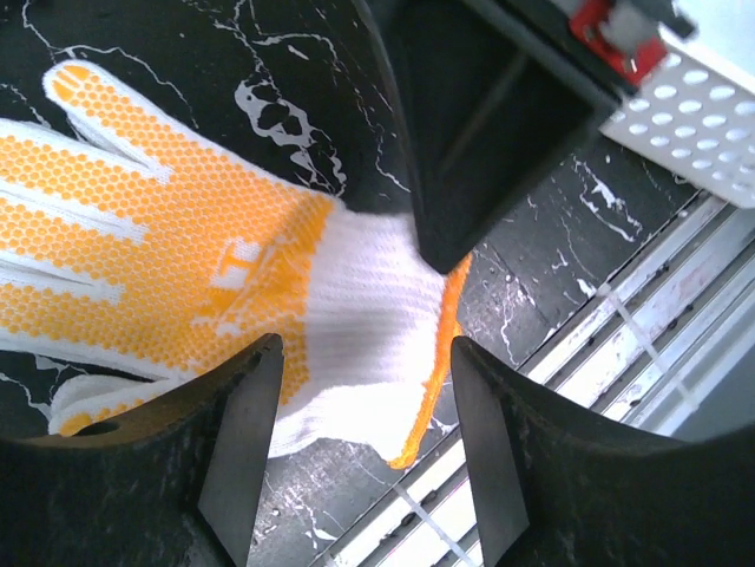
1. Which direction and how far sideways to align the fingertips with the yellow-palmed glove? No need to be exact.
Left by 4 inches.
2. 1 inch forward along the gripper axis — would that still leave it short of the yellow-palmed glove?
Yes.
